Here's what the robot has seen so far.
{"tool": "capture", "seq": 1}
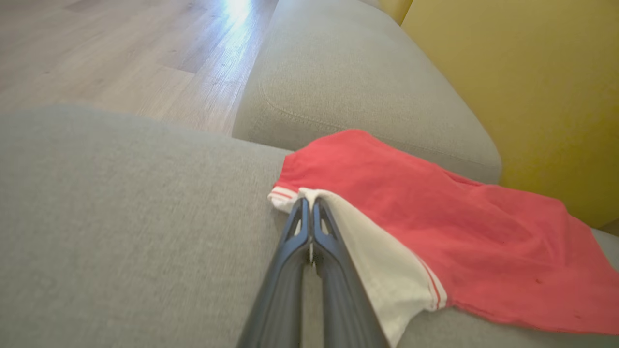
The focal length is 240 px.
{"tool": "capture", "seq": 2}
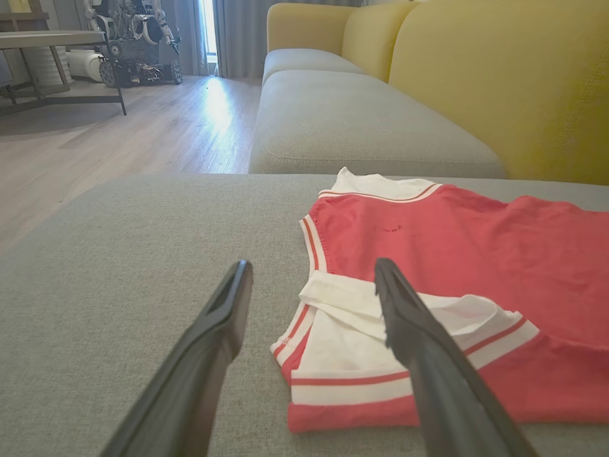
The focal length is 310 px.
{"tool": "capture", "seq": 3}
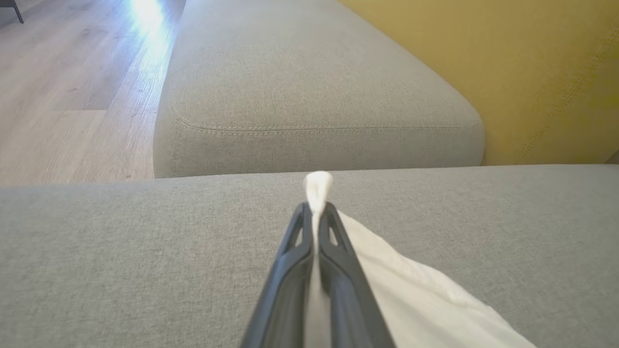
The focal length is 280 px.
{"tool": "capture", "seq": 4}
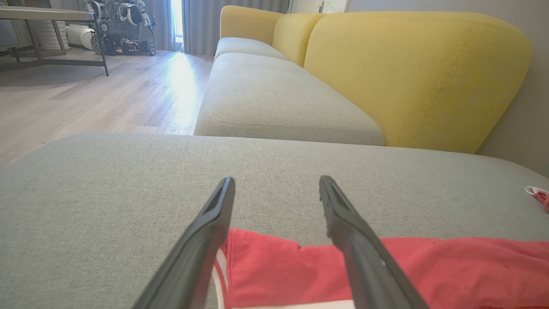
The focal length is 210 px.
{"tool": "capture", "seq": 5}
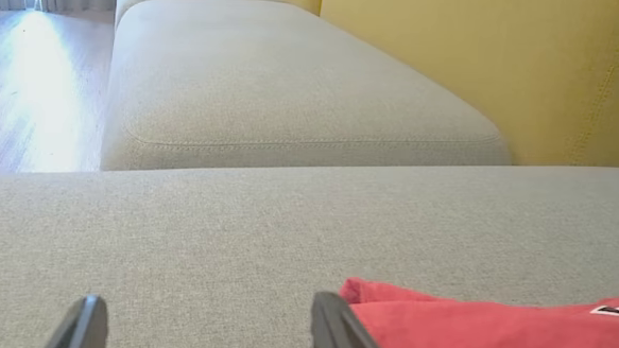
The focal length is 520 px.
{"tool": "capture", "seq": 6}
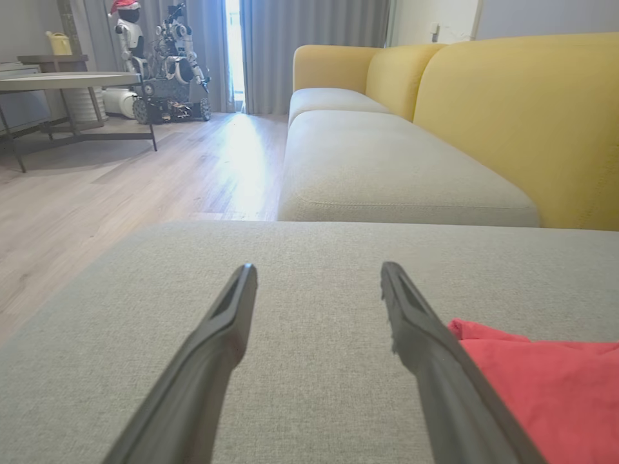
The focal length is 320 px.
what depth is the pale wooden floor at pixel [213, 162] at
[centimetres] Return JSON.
{"estimate_cm": 197.2}
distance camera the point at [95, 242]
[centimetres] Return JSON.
{"estimate_cm": 110.7}
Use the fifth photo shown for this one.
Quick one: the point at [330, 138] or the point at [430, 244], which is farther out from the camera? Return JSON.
{"estimate": "point at [330, 138]"}
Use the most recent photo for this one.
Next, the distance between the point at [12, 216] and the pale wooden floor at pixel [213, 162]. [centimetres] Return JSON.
{"estimate_cm": 101.0}
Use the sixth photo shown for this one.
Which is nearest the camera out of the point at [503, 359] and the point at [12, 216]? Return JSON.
{"estimate": "point at [503, 359]"}
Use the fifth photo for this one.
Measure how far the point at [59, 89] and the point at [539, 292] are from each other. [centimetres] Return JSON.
{"estimate_cm": 194.0}
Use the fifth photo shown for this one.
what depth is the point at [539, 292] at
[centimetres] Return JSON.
{"estimate_cm": 34.3}
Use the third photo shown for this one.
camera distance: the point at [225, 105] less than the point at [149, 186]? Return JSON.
{"estimate": false}
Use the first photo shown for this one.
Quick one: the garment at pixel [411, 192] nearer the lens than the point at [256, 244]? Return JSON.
{"estimate": false}
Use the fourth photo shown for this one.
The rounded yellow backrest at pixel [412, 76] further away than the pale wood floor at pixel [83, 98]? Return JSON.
{"estimate": false}
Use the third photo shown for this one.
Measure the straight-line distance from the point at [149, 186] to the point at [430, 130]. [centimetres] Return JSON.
{"estimate_cm": 40.4}
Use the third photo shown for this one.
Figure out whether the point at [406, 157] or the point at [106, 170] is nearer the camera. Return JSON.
{"estimate": "point at [406, 157]"}
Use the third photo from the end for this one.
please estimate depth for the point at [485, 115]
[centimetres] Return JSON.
{"estimate_cm": 60.2}
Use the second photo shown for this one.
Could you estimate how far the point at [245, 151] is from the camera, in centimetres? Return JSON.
{"estimate_cm": 161.0}
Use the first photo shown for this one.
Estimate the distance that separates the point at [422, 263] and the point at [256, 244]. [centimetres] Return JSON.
{"estimate_cm": 12.1}
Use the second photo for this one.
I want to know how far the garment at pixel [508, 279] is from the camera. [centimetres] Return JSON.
{"estimate_cm": 25.7}
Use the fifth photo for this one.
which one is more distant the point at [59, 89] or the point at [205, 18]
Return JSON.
{"estimate": "point at [59, 89]"}
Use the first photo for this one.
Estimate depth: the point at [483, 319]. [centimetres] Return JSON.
{"estimate_cm": 18.0}
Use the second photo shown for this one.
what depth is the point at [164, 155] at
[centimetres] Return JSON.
{"estimate_cm": 150.1}
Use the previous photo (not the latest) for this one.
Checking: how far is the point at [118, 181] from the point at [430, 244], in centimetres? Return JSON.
{"estimate_cm": 26.9}
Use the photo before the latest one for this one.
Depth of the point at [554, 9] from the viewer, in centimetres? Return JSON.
{"estimate_cm": 80.4}
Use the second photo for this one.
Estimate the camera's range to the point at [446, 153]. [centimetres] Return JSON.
{"estimate_cm": 65.9}
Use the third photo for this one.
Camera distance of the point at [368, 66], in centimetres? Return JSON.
{"estimate_cm": 51.0}
